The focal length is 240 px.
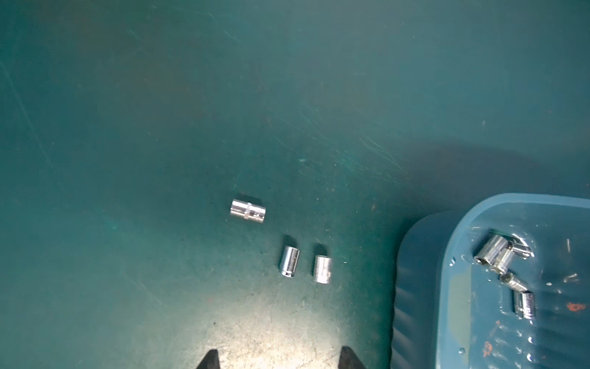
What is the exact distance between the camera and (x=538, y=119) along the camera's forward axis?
0.806ft

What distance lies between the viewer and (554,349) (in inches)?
8.13

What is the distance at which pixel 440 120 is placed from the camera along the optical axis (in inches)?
8.80

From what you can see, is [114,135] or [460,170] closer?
[114,135]

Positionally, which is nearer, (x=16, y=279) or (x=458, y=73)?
(x=16, y=279)

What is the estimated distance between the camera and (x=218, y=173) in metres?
0.181

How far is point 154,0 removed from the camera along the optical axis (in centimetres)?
18.1

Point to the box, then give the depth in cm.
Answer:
[415, 297], 16.7 cm

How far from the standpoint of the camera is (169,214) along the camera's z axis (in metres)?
0.171

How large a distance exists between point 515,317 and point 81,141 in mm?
375

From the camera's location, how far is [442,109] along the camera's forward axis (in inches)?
8.85

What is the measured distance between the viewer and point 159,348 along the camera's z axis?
6.38 inches

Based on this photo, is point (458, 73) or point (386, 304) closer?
point (386, 304)

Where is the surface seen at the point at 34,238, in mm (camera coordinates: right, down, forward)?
(-176, 34, 152)

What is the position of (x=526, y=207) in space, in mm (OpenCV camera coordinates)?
(155, 15, 173)

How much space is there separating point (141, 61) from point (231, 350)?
0.683ft

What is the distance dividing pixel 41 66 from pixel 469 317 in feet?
1.230

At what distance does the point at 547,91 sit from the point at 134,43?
35.8cm
